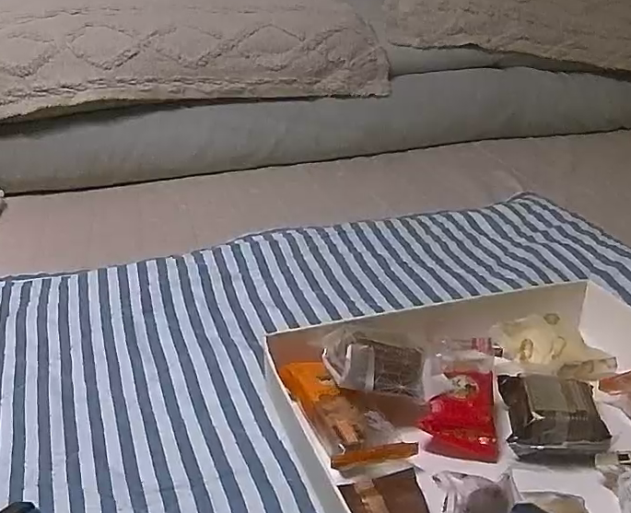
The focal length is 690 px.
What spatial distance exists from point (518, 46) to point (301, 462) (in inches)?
40.73

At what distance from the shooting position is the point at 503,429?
494 millimetres

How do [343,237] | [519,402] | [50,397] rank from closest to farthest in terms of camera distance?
1. [519,402]
2. [50,397]
3. [343,237]

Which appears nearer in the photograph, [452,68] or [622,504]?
[622,504]

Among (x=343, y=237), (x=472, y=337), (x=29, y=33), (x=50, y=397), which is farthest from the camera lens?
(x=29, y=33)

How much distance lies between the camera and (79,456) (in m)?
0.47

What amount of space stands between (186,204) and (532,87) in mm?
717

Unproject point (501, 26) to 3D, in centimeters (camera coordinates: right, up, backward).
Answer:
(35.6, 44.7, -123.8)

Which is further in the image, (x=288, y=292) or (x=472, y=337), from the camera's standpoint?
(x=288, y=292)

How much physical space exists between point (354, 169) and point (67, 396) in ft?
2.25

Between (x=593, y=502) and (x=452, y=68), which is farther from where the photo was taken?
(x=452, y=68)

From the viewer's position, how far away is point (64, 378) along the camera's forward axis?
566mm

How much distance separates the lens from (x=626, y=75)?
4.357 feet

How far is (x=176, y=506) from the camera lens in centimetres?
43.3

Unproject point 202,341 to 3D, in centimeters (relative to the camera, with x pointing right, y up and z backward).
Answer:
(-10.4, -7.7, -62.4)

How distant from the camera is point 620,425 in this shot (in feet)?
1.63

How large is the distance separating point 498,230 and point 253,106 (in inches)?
18.88

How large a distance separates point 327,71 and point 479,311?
0.66m

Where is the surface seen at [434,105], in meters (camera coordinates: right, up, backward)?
(0.213, 0.274, -1.208)

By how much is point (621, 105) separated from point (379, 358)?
109.4 cm

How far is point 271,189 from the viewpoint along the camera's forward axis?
1026 mm

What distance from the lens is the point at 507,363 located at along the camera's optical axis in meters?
0.55

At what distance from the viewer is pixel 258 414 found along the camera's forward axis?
52.6 centimetres
